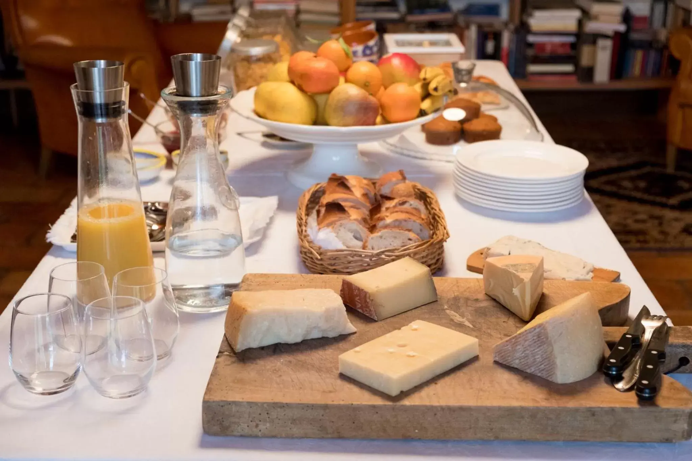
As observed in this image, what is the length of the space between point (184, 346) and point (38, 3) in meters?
2.64

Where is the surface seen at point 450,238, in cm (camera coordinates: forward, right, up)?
(127, 17, -1)

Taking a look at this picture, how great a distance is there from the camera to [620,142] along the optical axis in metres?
4.05

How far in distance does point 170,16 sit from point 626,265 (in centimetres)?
349

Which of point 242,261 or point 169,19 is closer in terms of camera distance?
point 242,261

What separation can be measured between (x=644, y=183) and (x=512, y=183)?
2353 millimetres

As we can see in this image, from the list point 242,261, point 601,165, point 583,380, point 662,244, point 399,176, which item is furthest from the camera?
point 601,165

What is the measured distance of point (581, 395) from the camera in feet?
2.47

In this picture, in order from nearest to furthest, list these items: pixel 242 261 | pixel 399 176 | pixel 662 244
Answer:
1. pixel 242 261
2. pixel 399 176
3. pixel 662 244

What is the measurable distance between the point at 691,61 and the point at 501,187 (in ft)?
8.36

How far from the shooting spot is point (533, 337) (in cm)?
78

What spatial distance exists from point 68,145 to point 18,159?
0.56 metres

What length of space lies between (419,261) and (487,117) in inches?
33.9

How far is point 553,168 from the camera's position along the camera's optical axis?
1.50m

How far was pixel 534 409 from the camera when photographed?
2.41ft

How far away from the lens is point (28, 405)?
81cm

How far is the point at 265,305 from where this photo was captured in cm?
83

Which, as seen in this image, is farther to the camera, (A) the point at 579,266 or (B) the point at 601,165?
(B) the point at 601,165

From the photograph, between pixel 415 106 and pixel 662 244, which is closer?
pixel 415 106

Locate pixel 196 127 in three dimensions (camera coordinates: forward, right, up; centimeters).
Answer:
(95, -18, 13)

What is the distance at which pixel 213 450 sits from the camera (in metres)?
0.75

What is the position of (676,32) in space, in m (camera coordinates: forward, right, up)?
(3.62, 1.55, 0.93)

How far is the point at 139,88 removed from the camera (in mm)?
3061
